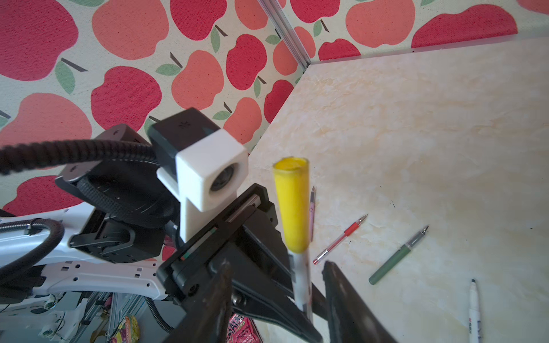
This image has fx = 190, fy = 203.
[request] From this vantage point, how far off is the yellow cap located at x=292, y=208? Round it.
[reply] 0.07 meters
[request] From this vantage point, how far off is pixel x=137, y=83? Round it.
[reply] 0.54 meters
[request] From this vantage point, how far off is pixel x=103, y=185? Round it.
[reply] 0.15 meters
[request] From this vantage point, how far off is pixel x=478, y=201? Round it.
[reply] 0.28 meters
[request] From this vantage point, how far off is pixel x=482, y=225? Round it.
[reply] 0.27 meters
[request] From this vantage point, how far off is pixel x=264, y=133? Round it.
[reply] 0.75 meters
